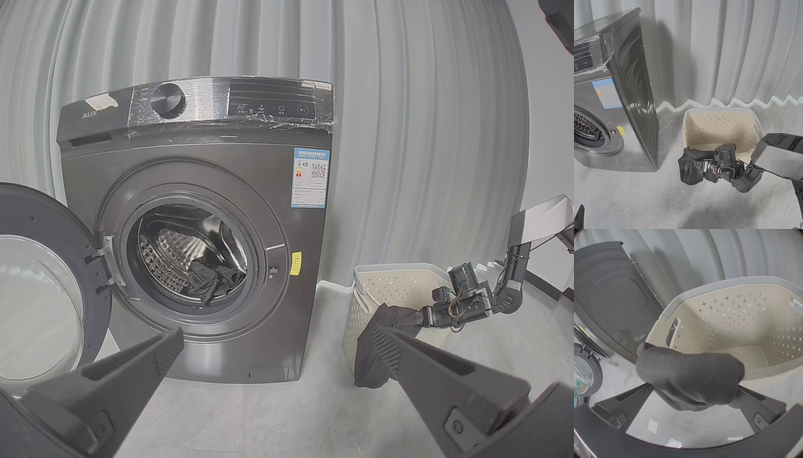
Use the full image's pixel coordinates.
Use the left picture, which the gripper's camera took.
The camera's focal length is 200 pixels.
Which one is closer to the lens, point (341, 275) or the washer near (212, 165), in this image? washer near (212, 165)
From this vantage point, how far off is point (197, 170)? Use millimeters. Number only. 349
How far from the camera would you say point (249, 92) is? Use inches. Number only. 12.1
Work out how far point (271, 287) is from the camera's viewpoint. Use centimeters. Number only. 45.1
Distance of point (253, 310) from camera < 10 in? Nope
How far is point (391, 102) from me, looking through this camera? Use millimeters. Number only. 859
